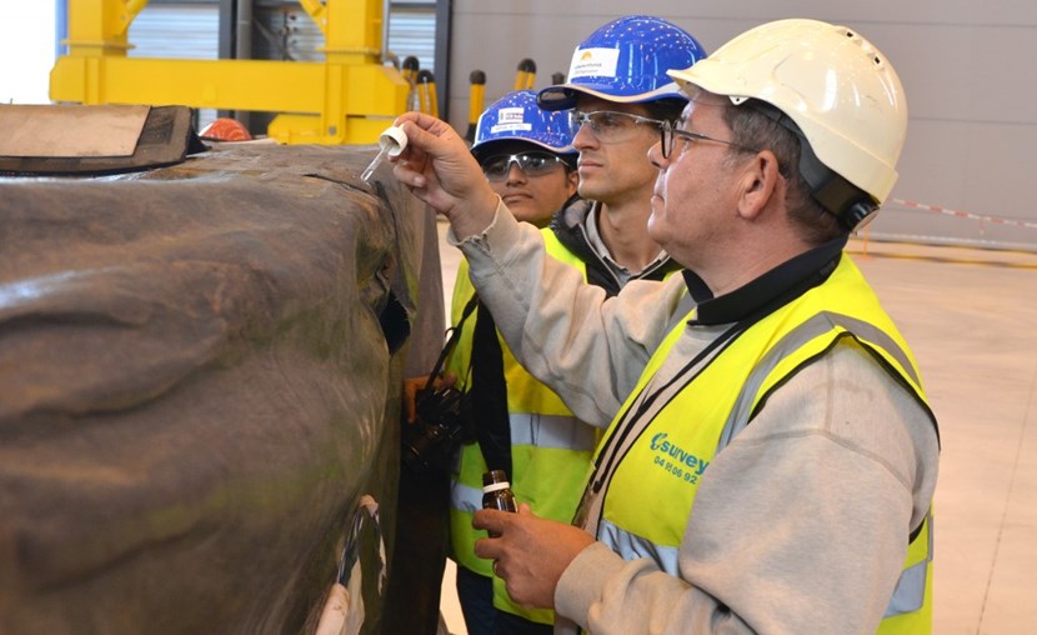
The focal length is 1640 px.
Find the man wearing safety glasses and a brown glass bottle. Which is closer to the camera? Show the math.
Man wearing safety glasses: at (620, 143), depth ≈ 277.7 cm
Brown glass bottle: at (497, 493), depth ≈ 228.5 cm
Compare the depths: 228.5 < 277.7
Closer to the camera: brown glass bottle
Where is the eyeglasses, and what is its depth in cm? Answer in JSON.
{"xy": [689, 136], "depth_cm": 208.1}
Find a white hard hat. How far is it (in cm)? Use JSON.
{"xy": [817, 94], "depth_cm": 199.1}
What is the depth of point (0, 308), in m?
1.304
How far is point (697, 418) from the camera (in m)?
1.955
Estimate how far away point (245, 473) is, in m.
1.369
